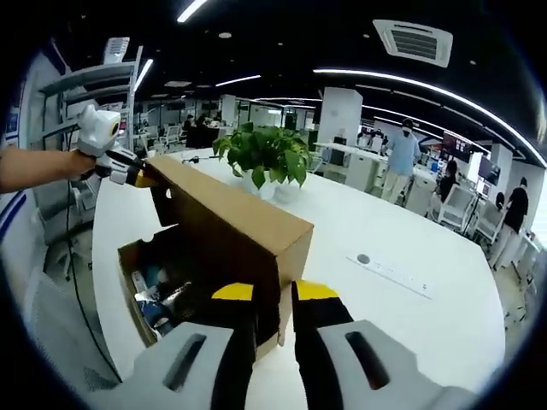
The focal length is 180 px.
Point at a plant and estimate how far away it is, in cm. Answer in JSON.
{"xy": [276, 149], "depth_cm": 59.2}
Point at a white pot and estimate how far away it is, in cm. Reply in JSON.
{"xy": [267, 191], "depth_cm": 70.7}
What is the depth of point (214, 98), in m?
5.59
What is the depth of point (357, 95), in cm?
449.5
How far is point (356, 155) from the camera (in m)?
2.79
